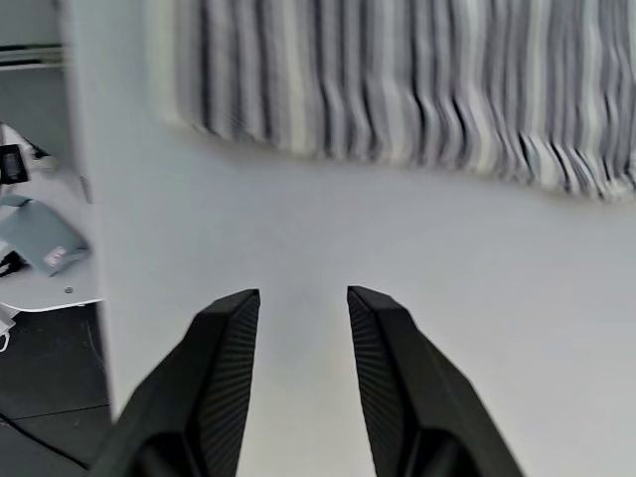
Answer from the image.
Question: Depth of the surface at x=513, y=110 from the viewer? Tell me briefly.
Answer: Roughly 161 millimetres from the viewpoint.

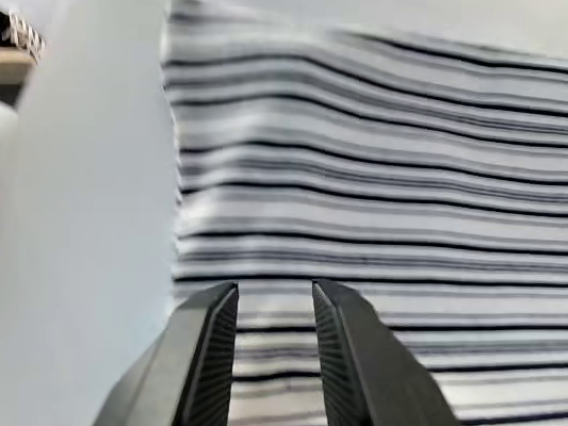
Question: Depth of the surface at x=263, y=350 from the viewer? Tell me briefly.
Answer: Roughly 134 millimetres from the viewpoint.

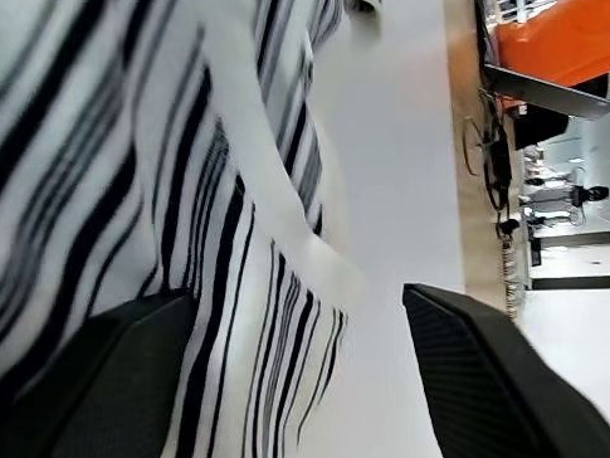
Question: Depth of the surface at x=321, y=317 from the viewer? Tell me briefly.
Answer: Roughly 150 millimetres from the viewpoint.

